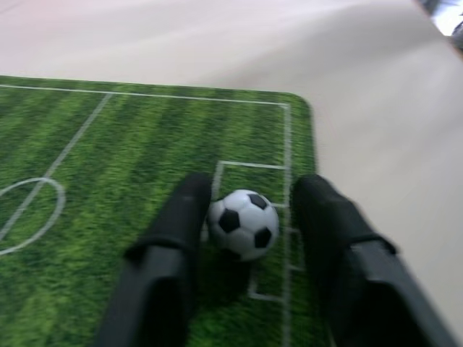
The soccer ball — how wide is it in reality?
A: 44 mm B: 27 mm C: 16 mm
B
